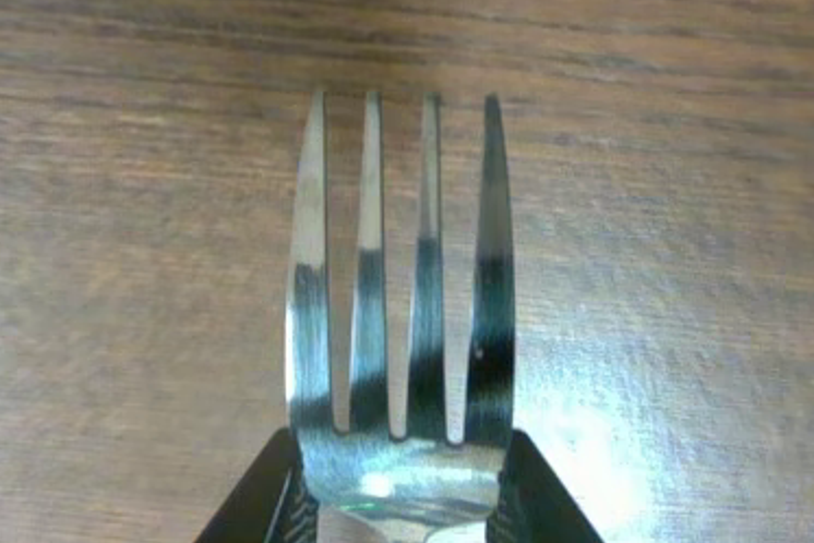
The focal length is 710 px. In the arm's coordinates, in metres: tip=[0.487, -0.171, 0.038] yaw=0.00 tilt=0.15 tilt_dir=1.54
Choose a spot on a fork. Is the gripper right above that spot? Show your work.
Fork: at (413, 480)
Going straight down, the gripper lands at: (393, 462)
Error right in the image ~ 0.003 m
Error up in the image ~ -0.001 m
Image right, in the arm's axes = (cos(yaw), sin(yaw)) = (cos(0.00), sin(0.00)) = (1.000, 0.000)
Image up, in the arm's axes = (-sin(yaw), cos(yaw)) = (0.000, 1.000)
Move = error right * image right + error up * image up = 0.003 * (1.000, 0.000) + (-0.001) * (0.000, 1.000) = (0.003, -0.001) m
Goal = tip + move = (0.487, -0.171) + (0.003, -0.001) = (0.490, -0.172) m
Length of the move = sqrt(0.003**2 + (-0.001)**2) = 0.003 m
Lined up (within 0.02 m)? 0.003 < 0.02, so yes
